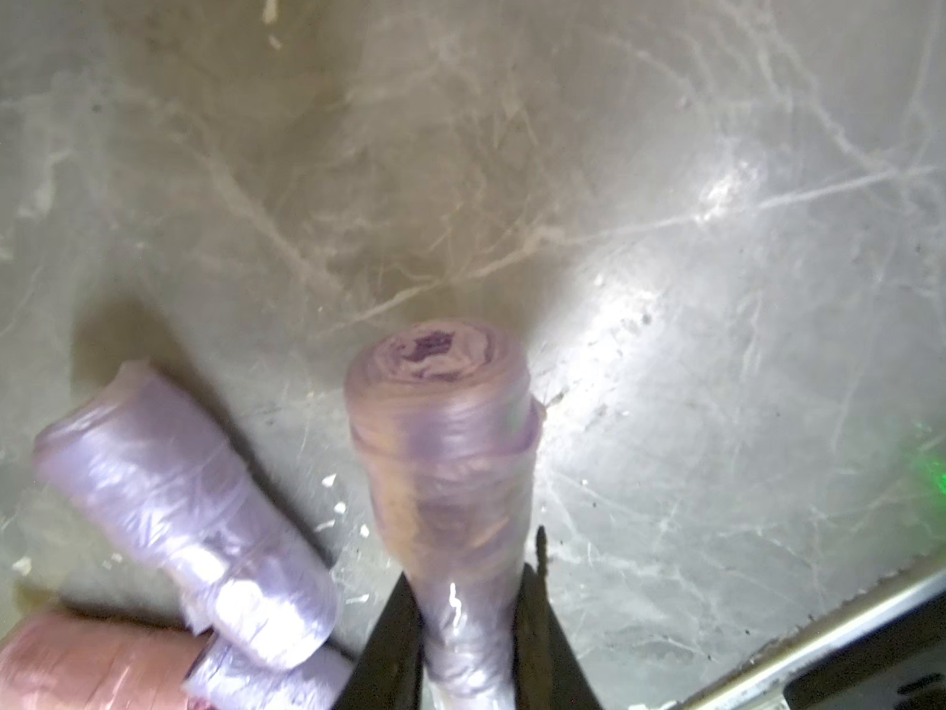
* **the purple roll at (142, 460) observed depth:** 11.2 cm
* **the purple roll at (142, 460) maximum length:** 10.5 cm
